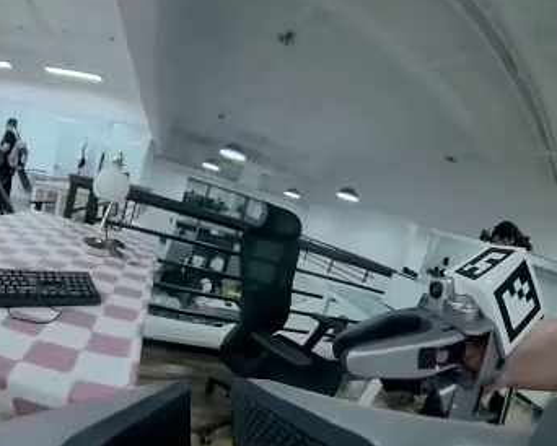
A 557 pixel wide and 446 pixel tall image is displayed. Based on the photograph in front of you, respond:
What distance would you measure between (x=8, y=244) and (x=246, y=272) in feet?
3.13

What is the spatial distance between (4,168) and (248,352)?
4227 mm

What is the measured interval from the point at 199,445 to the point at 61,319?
102.3 cm

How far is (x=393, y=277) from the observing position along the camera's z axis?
1.99 m

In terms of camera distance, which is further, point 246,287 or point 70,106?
point 70,106

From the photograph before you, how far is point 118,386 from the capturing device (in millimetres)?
285

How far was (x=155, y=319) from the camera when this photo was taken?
1652 millimetres

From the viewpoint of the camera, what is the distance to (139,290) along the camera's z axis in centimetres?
64.8

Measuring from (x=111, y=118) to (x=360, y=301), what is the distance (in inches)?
243.37

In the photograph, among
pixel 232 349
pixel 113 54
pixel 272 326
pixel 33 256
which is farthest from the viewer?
pixel 113 54

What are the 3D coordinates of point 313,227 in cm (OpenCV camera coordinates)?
(124.1, 13.6, 892.1)

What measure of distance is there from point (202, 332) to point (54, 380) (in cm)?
169.8

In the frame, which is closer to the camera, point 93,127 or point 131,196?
point 131,196

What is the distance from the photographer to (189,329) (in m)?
1.73

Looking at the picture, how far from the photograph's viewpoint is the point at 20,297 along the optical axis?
31.9 cm

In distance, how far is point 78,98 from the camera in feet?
14.39

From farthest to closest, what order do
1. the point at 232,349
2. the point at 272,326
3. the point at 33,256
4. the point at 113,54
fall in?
1. the point at 113,54
2. the point at 272,326
3. the point at 232,349
4. the point at 33,256

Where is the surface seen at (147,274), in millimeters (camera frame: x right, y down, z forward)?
(-471, 182, 795)

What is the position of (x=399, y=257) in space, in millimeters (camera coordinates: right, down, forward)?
(3302, 876, 6605)

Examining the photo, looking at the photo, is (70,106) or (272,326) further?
(70,106)

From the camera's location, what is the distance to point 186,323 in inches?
71.19

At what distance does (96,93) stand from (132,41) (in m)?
4.53

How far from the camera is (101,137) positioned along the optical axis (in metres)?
4.73
